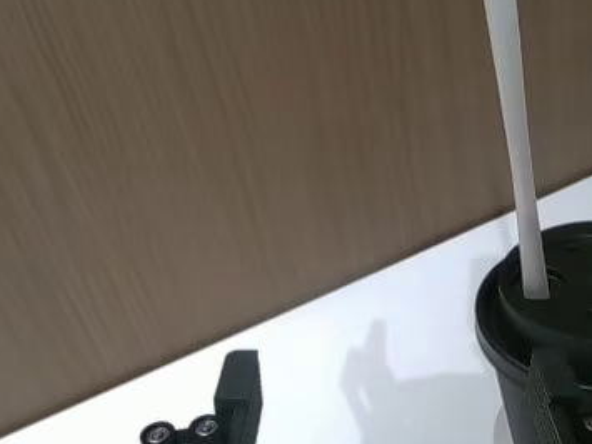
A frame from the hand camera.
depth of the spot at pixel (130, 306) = 38.5 centimetres.
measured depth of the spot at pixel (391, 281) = 43.1 centimetres.
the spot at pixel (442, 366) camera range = 34.9 centimetres.
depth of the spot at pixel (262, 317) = 42.5 centimetres.
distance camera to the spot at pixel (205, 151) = 35.9 centimetres.
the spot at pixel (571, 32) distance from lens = 41.1 centimetres.
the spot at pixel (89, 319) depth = 37.9 centimetres.
